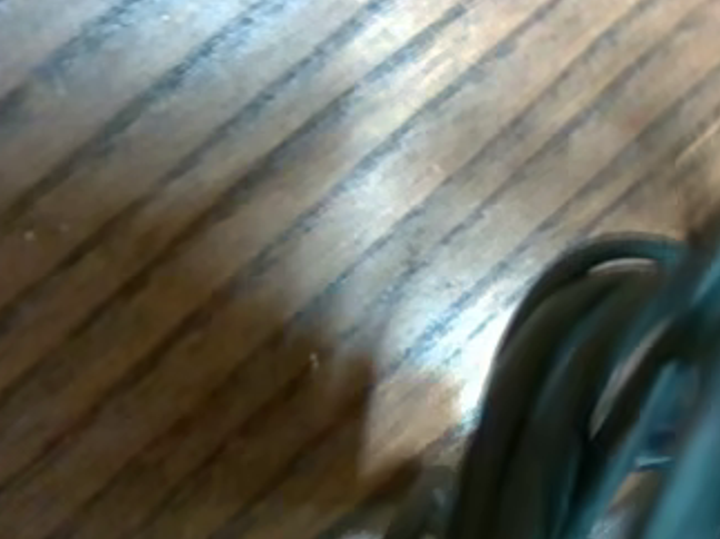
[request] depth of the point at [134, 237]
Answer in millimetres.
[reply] 87 mm
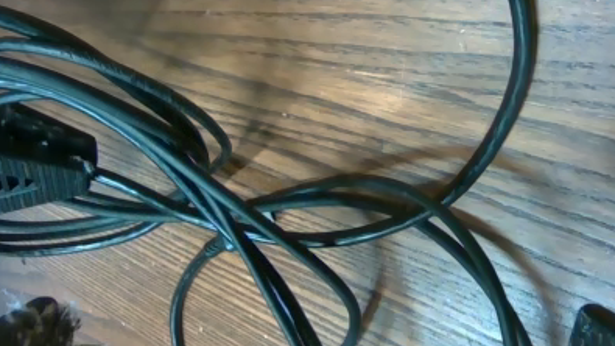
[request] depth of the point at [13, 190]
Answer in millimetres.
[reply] 160 mm
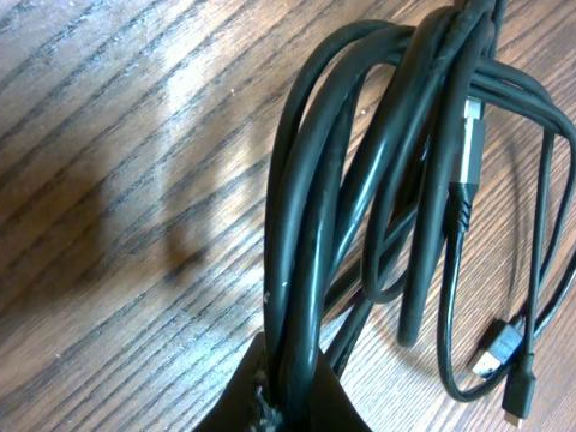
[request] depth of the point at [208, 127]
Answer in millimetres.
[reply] 107 mm
